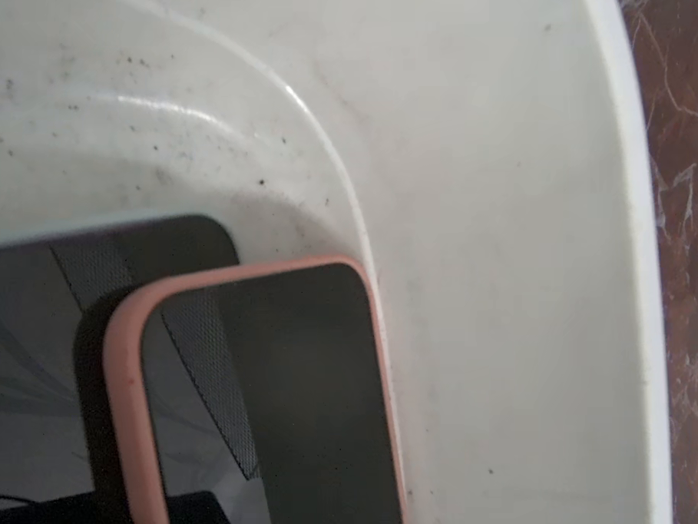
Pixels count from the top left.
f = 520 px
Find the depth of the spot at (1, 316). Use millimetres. 86
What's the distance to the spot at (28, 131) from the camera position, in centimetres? 10.3
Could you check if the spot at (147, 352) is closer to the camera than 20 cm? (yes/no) yes
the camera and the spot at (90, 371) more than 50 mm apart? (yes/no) yes
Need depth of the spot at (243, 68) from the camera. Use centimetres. 12.9
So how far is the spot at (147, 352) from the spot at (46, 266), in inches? 0.9
